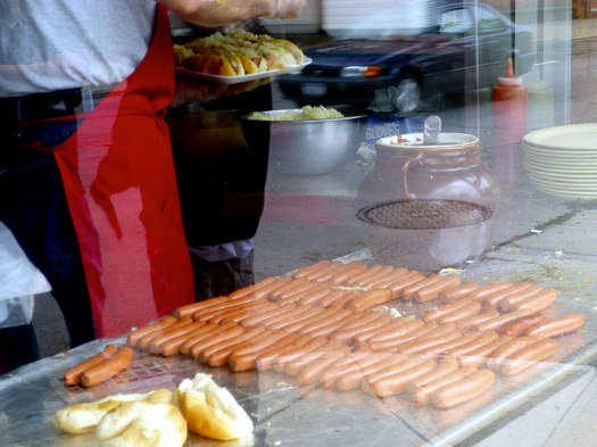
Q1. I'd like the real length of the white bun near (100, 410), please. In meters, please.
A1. Roughly 0.16 m.

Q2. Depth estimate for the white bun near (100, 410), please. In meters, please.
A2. Roughly 1.57 m.

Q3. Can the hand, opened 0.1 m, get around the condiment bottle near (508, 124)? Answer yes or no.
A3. Yes.

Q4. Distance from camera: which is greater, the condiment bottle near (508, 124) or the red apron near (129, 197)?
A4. The condiment bottle.

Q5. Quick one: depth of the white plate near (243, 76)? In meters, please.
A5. Roughly 2.10 m.

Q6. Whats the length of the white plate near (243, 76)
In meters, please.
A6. Roughly 0.25 m.

